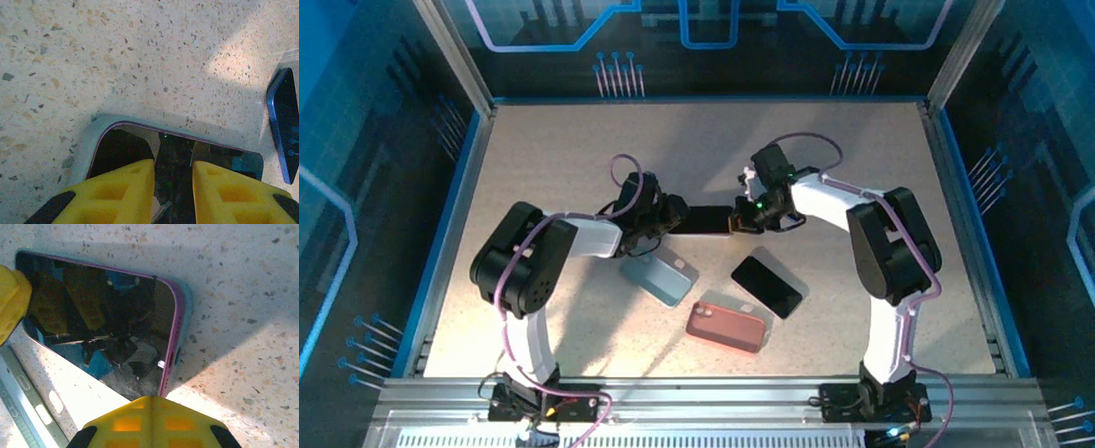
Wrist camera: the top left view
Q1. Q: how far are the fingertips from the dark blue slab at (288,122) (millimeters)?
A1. Around 215 mm

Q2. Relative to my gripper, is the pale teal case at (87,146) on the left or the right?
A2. Left

